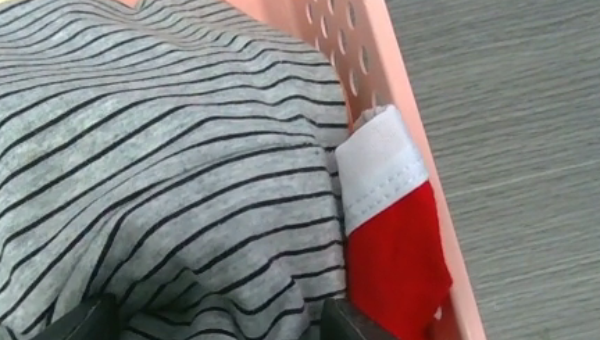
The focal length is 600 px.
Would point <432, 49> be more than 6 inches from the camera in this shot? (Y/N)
Y.
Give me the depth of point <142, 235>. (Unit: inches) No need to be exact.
~5 inches.
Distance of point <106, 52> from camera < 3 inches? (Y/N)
N.
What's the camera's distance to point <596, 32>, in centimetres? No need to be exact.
~27 centimetres.
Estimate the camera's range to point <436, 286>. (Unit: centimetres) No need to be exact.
~15 centimetres.
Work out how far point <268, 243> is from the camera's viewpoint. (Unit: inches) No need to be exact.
~5 inches.
